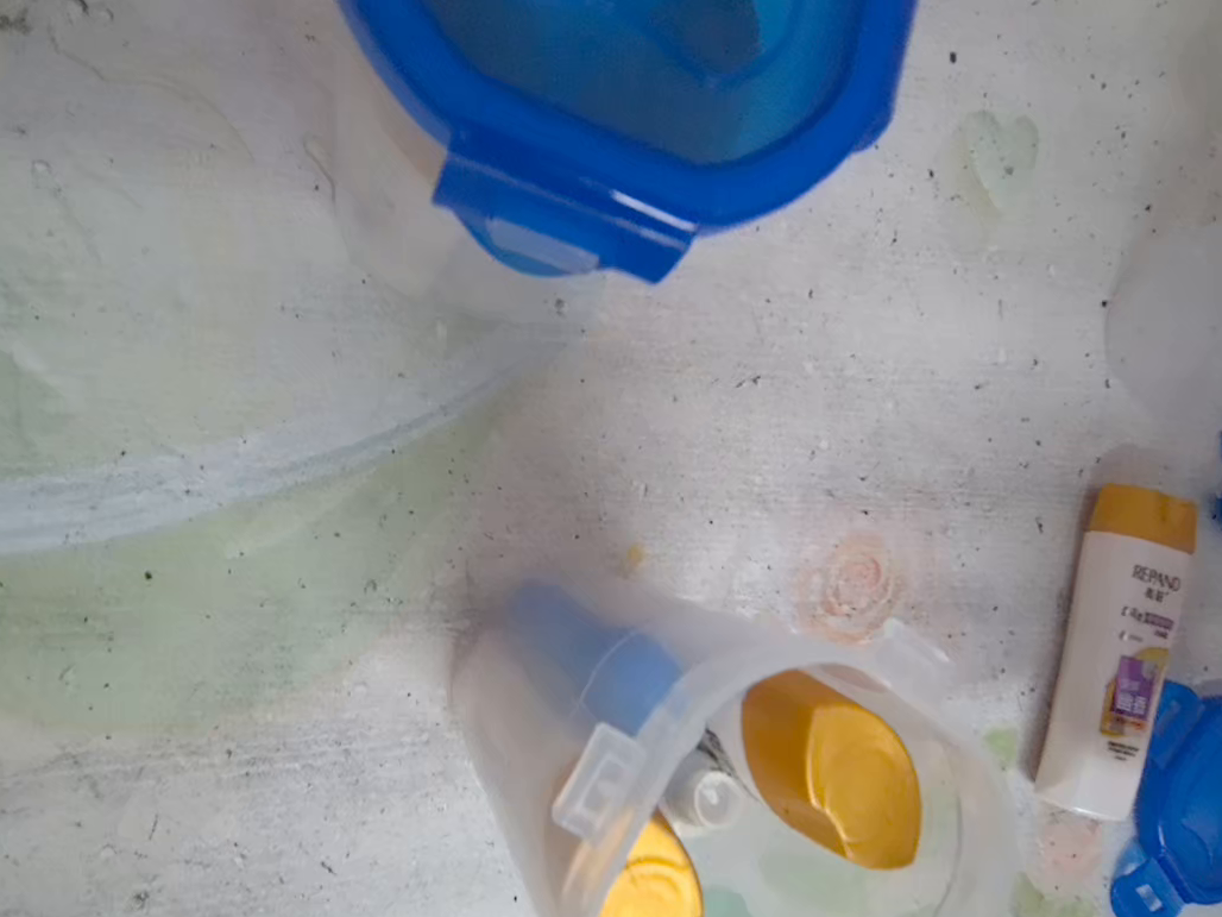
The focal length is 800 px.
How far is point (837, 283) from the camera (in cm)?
27.8
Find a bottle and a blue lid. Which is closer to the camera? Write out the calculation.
Bottle: pixel (1140, 541), depth ≈ 30.3 cm
Blue lid: pixel (1211, 799), depth ≈ 34.7 cm
Compare the depths: 30.3 < 34.7
Closer to the camera: bottle
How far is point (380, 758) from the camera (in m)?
0.24
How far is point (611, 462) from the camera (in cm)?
25.8
